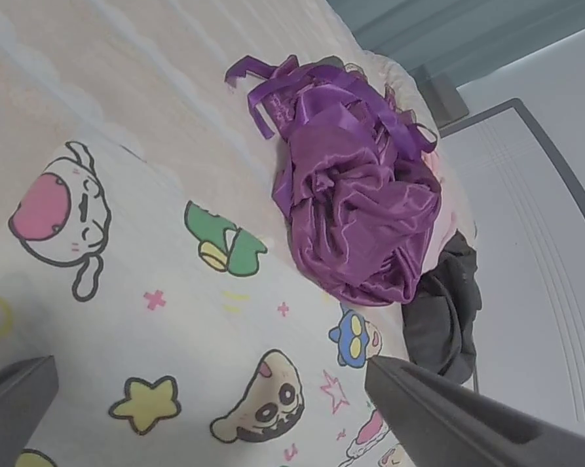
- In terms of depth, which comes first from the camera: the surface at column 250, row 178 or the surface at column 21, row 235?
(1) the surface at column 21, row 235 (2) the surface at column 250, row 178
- 1
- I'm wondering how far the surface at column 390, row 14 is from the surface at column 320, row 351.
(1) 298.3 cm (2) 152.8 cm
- 2
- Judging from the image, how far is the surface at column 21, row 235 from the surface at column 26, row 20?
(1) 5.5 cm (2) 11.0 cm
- 2
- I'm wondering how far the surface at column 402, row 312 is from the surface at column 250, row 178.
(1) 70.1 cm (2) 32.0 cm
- 2
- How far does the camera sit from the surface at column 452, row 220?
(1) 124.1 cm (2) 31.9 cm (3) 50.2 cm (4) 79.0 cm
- 3
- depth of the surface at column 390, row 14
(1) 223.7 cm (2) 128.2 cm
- 2
